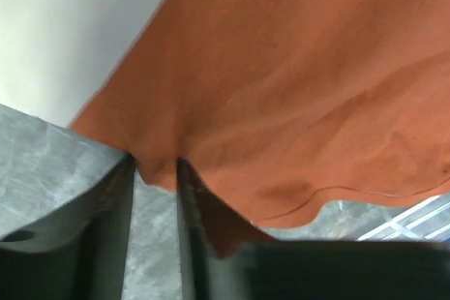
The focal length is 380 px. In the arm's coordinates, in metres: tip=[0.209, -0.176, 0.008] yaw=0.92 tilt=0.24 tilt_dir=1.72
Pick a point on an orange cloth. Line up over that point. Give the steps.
Orange cloth: at (304, 64)
Going straight down, the gripper lands at: (153, 165)
Offset right in the image ~ 0.050 m
Offset up in the image ~ 0.045 m
Image right, in the arm's axes = (cos(yaw), sin(yaw)) = (cos(0.92), sin(0.92)) = (0.606, 0.796)
Image up, in the arm's axes = (-sin(yaw), cos(yaw)) = (-0.796, 0.606)
Move = offset right * image right + offset up * image up = 0.050 * (0.606, 0.796) + 0.045 * (-0.796, 0.606) = (-0.006, 0.067) m
Target = tip + move = (0.209, -0.176) + (-0.006, 0.067) = (0.203, -0.109) m
Distance to move = sqrt((-0.006)**2 + 0.067**2) = 0.067 m
Lined up already (within 0.02 m)? 0.067 >= 0.02, so no
